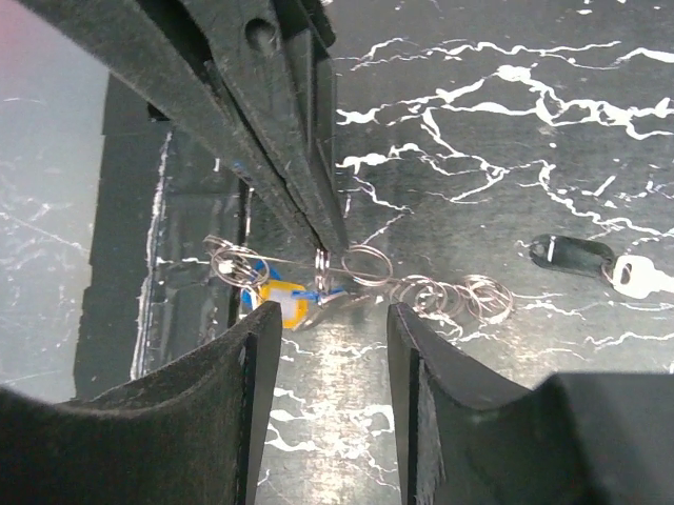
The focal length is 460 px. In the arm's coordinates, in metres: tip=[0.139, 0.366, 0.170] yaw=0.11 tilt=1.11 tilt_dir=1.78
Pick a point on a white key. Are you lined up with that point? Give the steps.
White key: at (638, 279)
Spot straight below the gripper: (387, 336)
Gap right in the image ≈ 0.153 m
Gap up in the image ≈ 0.029 m
Image right, in the arm's axes = (cos(yaw), sin(yaw)) = (cos(0.11), sin(0.11)) = (0.994, 0.110)
Image up, in the arm's axes = (-sin(yaw), cos(yaw)) = (-0.110, 0.994)
Move = gap right × image right + gap up × image up = 0.153 × (0.994, 0.110) + 0.029 × (-0.110, 0.994) = (0.149, 0.046) m
New position = tip + move = (0.139, 0.366) + (0.149, 0.046) = (0.288, 0.412) m
Distance to move = √(0.149² + 0.046²) = 0.156 m
Lined up (within 0.02 m)? 0.156 ≥ 0.02, so no
